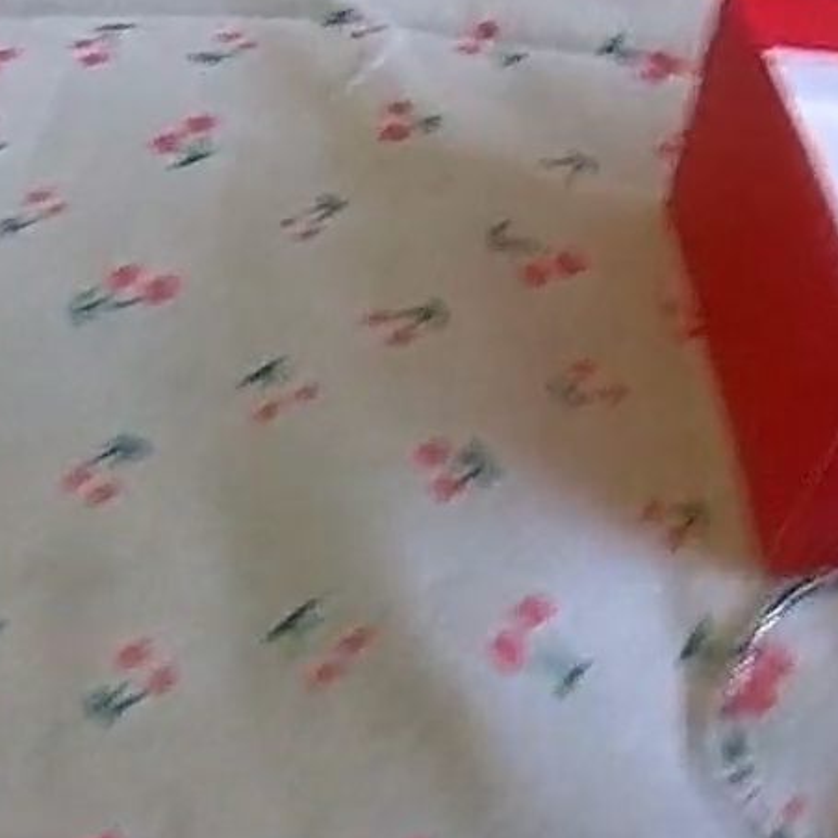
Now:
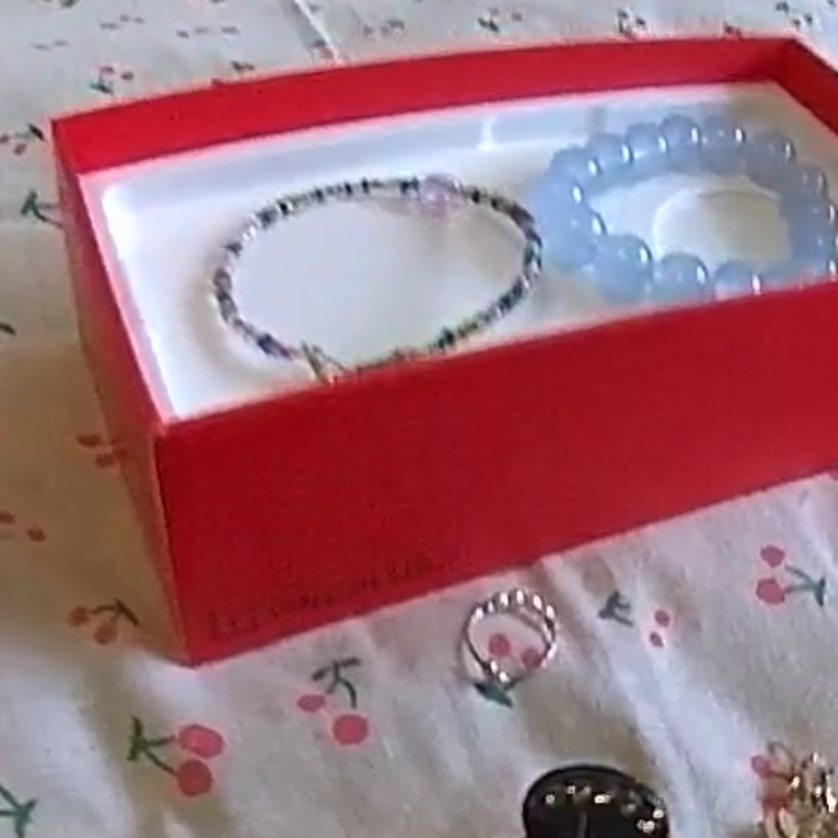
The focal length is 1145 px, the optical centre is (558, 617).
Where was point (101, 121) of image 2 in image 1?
out of view
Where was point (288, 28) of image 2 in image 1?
out of view
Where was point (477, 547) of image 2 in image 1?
out of view
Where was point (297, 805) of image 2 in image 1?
out of view
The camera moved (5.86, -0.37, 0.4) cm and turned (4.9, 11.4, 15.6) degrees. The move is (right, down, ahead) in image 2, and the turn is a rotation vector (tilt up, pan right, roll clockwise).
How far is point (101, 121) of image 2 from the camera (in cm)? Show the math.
Match in image 1: out of view, so can't triangulate
Depth ≈ 18.9 cm
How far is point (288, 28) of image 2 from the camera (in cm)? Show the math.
Match in image 1: out of view, so can't triangulate
Depth ≈ 29.7 cm
